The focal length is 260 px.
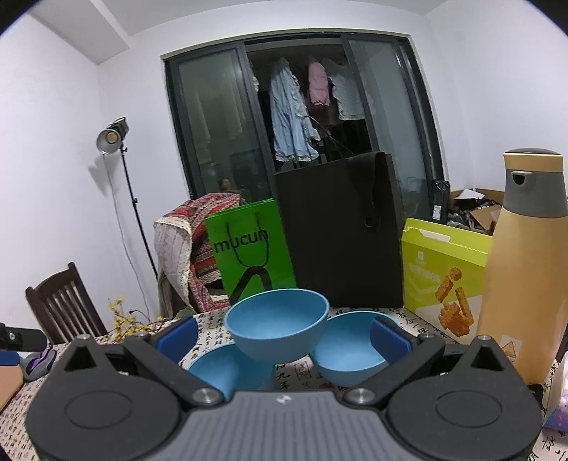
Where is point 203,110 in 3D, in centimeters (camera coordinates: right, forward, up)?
(-67.7, 188.2, 121.3)

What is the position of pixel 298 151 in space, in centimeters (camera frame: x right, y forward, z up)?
(13.6, 255.6, 106.7)

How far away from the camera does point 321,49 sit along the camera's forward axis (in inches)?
81.57

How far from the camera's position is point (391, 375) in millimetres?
64

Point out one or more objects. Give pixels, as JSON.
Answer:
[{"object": "bottle", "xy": [525, 270]}]

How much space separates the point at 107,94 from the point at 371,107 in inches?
93.29

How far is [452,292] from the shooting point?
38.2cm

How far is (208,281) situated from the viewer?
1220 millimetres

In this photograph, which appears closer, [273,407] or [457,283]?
[273,407]

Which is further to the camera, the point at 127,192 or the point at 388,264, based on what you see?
the point at 127,192

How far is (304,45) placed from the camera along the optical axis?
1.938m

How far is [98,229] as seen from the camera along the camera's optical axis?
1482 millimetres

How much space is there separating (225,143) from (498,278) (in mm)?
2134

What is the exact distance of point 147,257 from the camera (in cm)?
179.3

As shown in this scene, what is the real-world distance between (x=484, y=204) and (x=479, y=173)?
380 millimetres

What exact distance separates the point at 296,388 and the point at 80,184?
1790 mm

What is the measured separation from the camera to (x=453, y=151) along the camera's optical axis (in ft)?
7.092

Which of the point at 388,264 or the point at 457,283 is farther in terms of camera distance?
the point at 388,264
